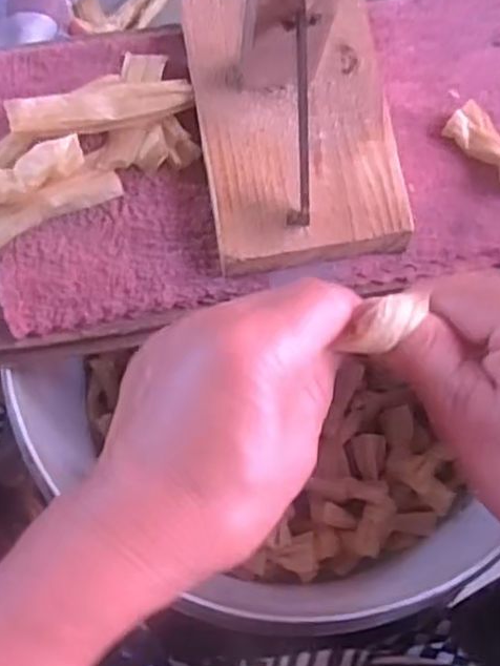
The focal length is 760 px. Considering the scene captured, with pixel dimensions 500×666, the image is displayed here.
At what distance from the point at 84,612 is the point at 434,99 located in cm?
29.6

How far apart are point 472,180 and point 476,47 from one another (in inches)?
2.94

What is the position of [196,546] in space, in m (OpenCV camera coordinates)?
(-0.017, 0.066, 0.231)

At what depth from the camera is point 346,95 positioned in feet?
1.207

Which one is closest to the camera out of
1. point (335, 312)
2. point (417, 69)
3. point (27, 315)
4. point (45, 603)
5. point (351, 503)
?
point (45, 603)

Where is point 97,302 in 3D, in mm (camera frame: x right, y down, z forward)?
(-72, -15, 358)

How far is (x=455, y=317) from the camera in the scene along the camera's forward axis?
0.271 m

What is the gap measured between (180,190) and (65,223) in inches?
2.27

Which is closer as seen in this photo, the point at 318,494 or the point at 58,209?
the point at 58,209

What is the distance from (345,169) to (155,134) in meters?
0.093

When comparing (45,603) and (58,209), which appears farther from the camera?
(58,209)

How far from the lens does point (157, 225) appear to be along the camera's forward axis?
1.215ft

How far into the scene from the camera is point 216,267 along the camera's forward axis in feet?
1.192

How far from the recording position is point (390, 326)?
264 mm

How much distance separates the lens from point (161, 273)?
36.2 centimetres

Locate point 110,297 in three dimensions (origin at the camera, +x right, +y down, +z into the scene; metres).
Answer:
(-0.066, -0.017, 0.359)

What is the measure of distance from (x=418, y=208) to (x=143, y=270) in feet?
0.452

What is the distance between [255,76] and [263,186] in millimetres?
54

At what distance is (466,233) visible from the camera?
37.2 centimetres

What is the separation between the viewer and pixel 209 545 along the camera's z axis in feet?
0.765

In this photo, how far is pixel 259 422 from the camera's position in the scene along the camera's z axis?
237mm

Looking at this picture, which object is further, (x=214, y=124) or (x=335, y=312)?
(x=214, y=124)

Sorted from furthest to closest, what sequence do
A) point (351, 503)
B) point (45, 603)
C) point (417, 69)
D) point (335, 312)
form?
point (351, 503)
point (417, 69)
point (335, 312)
point (45, 603)
